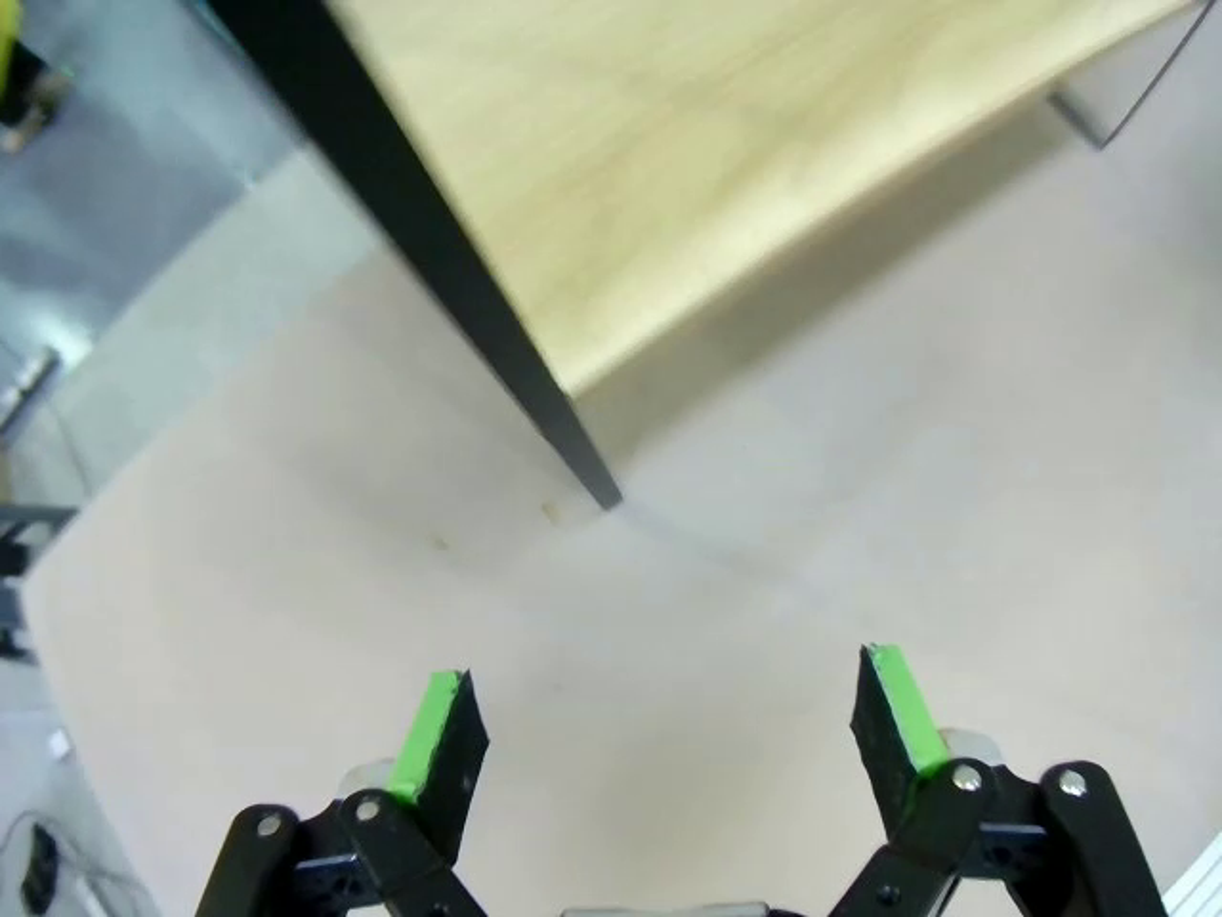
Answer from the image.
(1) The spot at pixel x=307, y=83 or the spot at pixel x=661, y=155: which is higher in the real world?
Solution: the spot at pixel x=307, y=83
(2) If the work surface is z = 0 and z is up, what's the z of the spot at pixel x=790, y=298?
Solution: 0 mm
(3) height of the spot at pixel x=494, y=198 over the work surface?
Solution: 163 mm
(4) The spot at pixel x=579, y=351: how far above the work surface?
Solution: 162 mm
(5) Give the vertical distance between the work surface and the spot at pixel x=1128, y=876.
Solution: 255 mm
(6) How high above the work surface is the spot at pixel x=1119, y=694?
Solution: 0 mm
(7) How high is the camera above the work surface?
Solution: 331 mm
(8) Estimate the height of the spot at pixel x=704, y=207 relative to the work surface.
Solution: 163 mm
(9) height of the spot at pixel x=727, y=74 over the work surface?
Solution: 164 mm
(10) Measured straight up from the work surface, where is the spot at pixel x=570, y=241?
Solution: 163 mm
